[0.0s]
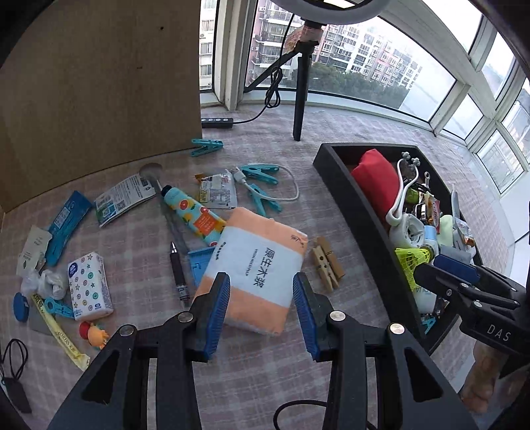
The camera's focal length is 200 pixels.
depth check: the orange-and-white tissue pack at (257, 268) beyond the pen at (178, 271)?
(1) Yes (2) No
2
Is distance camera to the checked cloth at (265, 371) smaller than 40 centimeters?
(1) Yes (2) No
1
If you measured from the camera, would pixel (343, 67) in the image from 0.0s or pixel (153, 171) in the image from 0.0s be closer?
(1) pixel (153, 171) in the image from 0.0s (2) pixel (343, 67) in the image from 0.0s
1
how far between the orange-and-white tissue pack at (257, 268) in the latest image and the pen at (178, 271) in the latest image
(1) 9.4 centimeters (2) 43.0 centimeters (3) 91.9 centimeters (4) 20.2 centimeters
1
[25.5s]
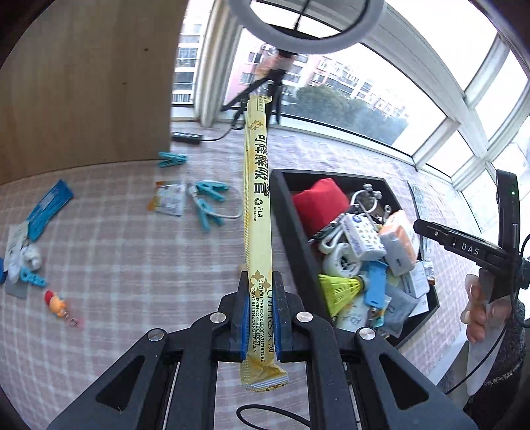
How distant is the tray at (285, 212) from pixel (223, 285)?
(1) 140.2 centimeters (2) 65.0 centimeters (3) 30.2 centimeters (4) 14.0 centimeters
4
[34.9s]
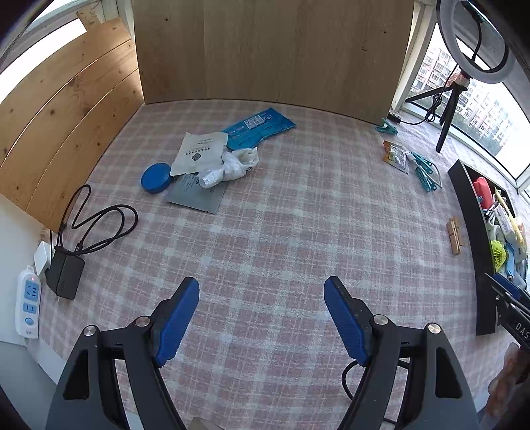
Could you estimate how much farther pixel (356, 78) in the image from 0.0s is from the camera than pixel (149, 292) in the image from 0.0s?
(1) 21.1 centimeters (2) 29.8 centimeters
1
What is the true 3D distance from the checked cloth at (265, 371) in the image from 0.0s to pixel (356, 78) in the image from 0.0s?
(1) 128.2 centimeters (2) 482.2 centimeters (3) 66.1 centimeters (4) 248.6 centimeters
3
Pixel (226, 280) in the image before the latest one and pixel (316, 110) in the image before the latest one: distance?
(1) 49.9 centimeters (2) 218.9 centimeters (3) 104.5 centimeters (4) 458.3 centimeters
1
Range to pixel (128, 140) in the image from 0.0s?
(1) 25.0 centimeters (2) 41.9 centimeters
1
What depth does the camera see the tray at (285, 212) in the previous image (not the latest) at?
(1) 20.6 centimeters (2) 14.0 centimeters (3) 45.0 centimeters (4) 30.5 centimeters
4
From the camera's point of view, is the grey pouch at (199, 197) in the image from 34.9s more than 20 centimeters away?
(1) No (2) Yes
2
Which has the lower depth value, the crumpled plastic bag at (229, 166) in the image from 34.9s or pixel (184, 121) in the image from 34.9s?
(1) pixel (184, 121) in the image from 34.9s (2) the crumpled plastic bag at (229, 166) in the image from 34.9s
2
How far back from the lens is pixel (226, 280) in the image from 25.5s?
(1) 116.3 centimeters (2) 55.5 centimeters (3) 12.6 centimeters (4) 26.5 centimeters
4
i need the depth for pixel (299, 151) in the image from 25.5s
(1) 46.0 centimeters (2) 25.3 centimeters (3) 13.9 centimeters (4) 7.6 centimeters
1
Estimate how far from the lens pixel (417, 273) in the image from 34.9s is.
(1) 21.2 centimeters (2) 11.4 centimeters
1
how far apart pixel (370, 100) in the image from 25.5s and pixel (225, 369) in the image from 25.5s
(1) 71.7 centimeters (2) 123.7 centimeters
1
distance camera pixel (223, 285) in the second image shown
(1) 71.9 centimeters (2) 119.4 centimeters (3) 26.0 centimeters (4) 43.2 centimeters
3
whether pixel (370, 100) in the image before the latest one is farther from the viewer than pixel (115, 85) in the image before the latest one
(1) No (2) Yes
2
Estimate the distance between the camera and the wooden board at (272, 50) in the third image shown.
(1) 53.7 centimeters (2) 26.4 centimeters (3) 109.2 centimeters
2
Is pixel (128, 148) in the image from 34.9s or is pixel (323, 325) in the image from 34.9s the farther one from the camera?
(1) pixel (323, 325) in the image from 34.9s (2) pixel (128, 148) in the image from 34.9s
2
